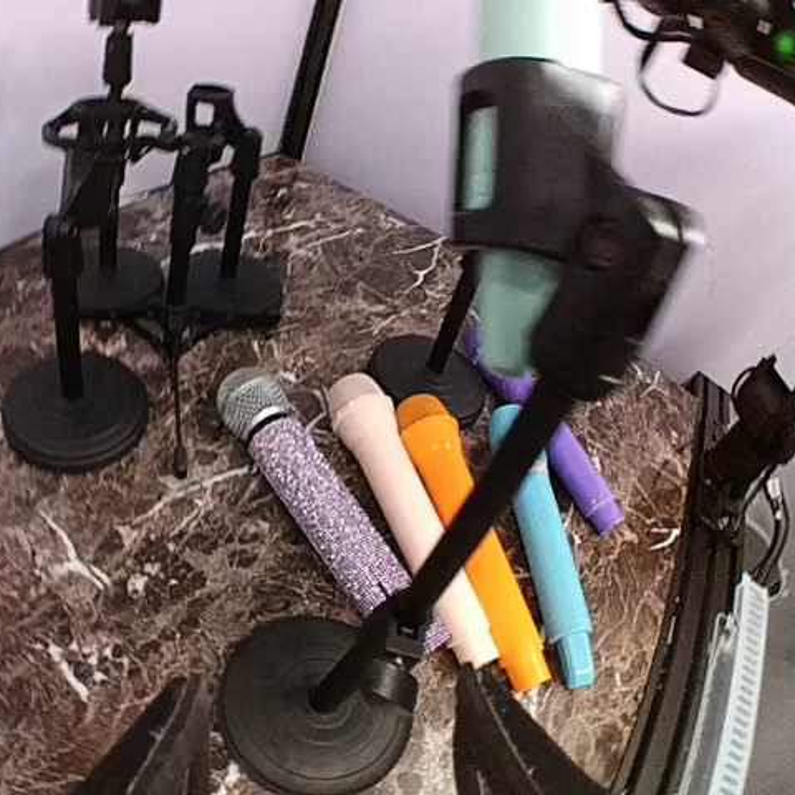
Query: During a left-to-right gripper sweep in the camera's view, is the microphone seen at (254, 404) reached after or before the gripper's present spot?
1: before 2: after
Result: 1: before
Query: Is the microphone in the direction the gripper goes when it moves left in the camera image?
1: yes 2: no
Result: 1: yes
